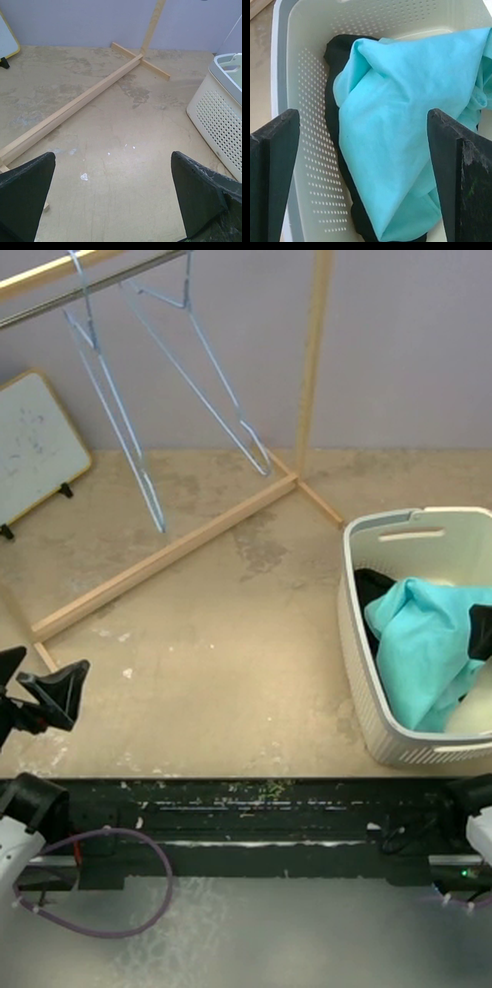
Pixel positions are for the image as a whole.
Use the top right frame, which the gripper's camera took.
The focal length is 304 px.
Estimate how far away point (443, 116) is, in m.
0.130
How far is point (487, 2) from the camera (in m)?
0.354
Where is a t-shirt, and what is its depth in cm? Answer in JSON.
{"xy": [406, 95], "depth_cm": 32.1}
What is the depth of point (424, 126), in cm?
32.2
